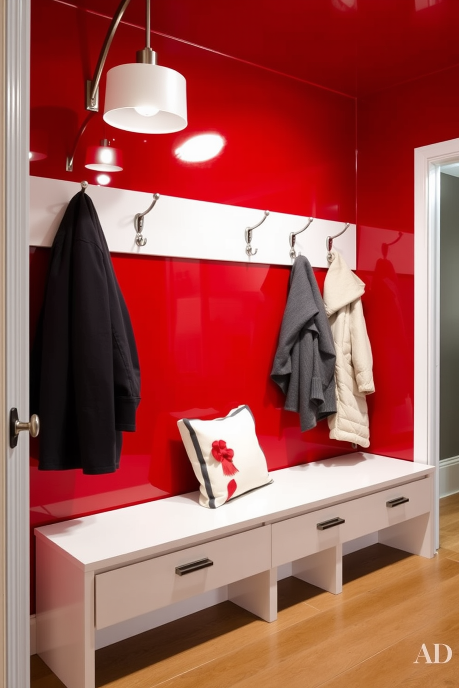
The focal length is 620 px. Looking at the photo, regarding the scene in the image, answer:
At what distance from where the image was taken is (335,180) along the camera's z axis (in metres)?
3.39

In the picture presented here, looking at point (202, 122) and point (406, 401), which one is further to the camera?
point (406, 401)

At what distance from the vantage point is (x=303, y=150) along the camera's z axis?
3.22 m

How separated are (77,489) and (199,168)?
1468mm

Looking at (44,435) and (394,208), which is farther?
(394,208)

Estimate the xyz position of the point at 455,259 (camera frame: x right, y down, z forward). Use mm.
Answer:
(1618, -609, 4434)

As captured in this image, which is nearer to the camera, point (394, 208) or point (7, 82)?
point (7, 82)

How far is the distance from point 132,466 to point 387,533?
5.19 feet

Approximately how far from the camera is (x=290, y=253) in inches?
123

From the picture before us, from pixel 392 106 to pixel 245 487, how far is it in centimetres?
217

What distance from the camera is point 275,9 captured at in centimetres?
247

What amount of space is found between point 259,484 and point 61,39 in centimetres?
196

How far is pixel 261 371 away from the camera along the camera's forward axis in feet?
10.00

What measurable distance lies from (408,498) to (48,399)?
185 centimetres

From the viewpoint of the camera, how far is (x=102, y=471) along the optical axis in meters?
2.12

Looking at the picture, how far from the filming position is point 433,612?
2.56 metres

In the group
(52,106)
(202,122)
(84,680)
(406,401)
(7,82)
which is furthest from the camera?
(406,401)

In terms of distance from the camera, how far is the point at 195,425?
101 inches

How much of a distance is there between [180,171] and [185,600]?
1.83 meters

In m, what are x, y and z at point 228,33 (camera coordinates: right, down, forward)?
(0.00, -1.34, 2.66)

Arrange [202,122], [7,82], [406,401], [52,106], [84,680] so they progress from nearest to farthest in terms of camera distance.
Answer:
[7,82] < [84,680] < [52,106] < [202,122] < [406,401]

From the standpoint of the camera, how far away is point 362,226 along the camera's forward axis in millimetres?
3482

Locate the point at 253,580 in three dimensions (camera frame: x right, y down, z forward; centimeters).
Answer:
(10, 98, 256)
